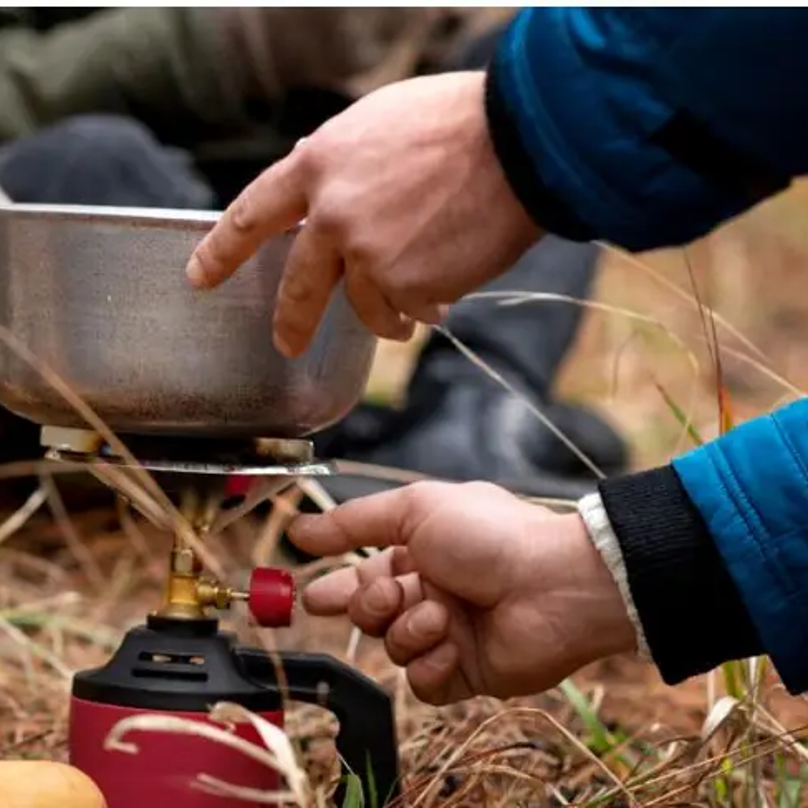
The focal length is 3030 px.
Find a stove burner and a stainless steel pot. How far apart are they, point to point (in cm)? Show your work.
Stove burner: at (187, 454), depth: about 136.1 cm
Stainless steel pot: at (144, 327), depth: about 131.1 cm
Offset across the image: about 6.0 cm
Depth offset = 136.1 - 131.1 = 5.0 cm
Distance = sqrt(offset across the image^2 + depth offset^2) = sqrt(6.0^2 + 5.0^2) = 7.8 cm
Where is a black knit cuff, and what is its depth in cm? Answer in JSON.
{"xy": [678, 577], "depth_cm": 131.9}
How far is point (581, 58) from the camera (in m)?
1.158
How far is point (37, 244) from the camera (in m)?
1.321
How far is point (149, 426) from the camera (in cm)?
133.8
